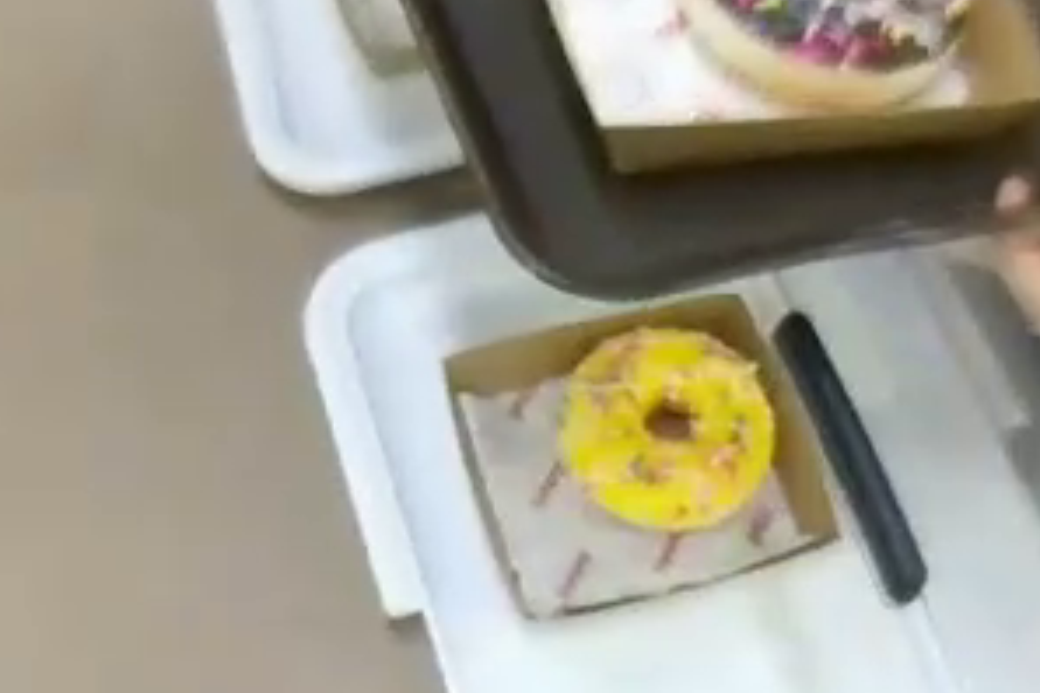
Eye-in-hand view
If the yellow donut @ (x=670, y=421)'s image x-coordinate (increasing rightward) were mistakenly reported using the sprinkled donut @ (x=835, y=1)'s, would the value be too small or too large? too large
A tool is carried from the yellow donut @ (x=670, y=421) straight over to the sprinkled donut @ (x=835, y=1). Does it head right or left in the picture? right
